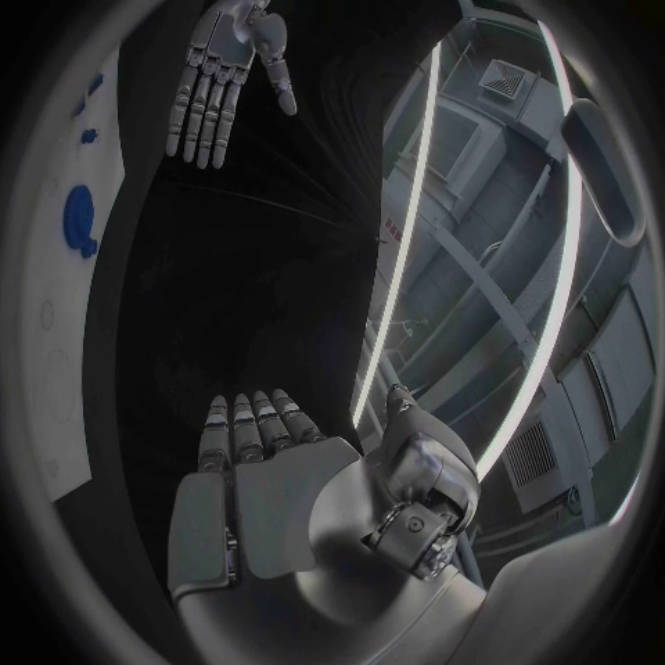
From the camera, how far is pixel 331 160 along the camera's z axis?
26.91 inches

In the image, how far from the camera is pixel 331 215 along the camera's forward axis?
31.89 inches

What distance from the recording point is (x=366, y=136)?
757 millimetres

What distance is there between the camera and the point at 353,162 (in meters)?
0.77

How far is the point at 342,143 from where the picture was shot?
2.280ft

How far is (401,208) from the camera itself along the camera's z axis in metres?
1.62

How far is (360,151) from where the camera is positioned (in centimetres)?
77.1

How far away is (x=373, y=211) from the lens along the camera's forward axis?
3.016 ft
